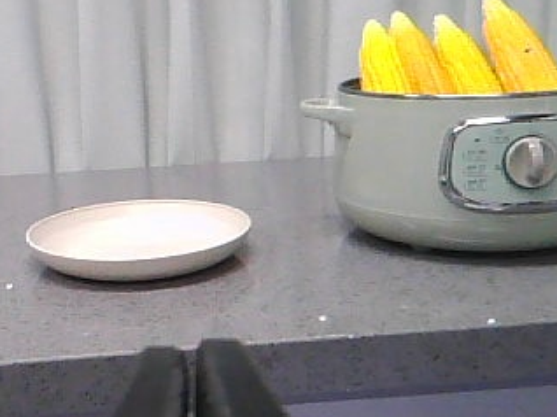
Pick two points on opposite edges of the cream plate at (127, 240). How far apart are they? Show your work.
True size ≈ 18.8 cm
Opposite edges: (27, 240), (246, 240)
Apparent size = 246 − 27 = 219 px
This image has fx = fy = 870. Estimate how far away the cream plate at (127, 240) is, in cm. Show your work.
Depth = focal length × true size ÷ apparent size = 870 × 18.8 ÷ 219 = 74.7 cm
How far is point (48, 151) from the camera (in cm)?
116.0
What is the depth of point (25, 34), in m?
1.122
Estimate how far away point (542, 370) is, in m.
0.575
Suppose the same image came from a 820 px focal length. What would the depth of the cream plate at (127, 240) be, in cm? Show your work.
Depth = focal length × true size ÷ apparent size = 820 × 18.8 ÷ 219 = 70.4 cm
